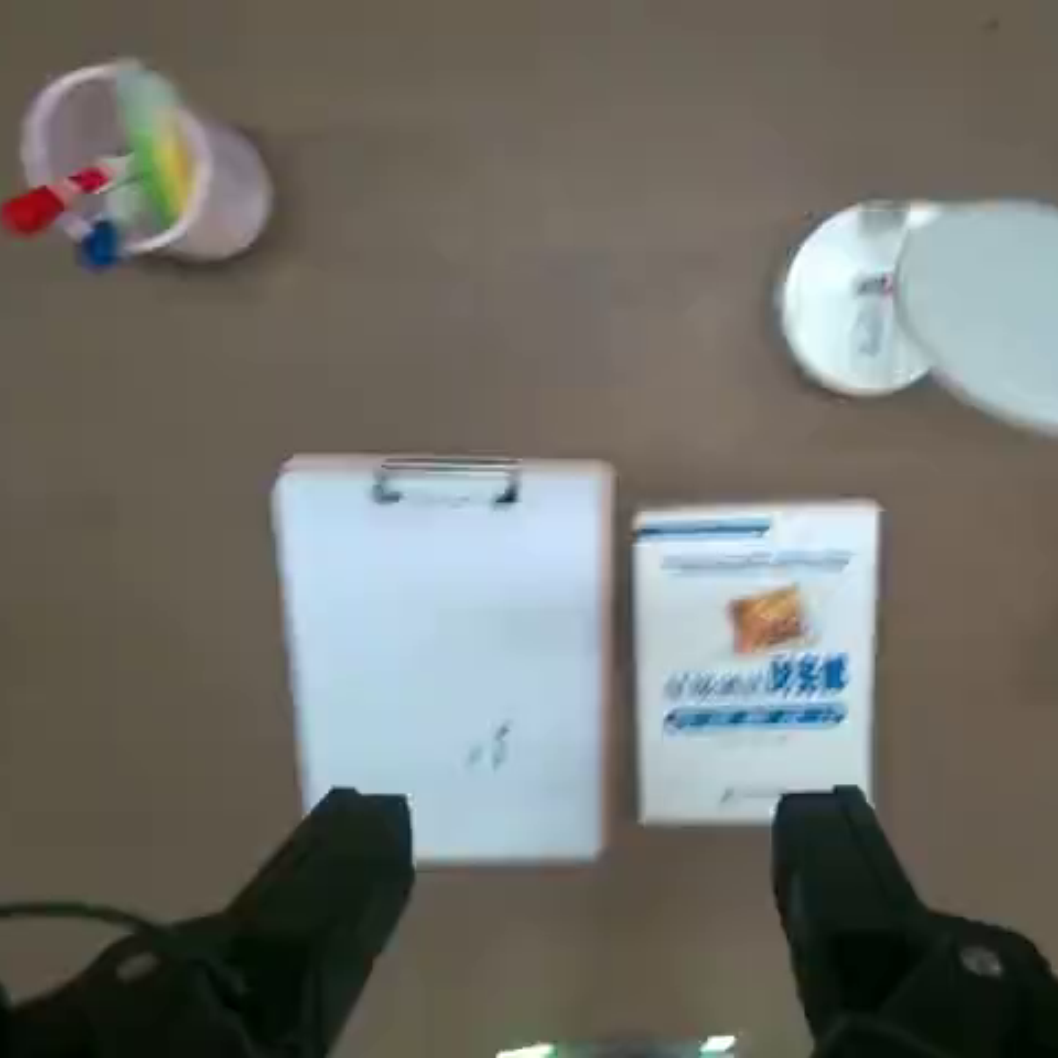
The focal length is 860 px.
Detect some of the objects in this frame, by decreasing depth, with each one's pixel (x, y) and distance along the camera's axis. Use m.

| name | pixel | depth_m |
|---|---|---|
| clipboard with white paper | [446, 622] | 0.602 |
| blue marker | [100, 247] | 0.422 |
| red marker | [34, 210] | 0.418 |

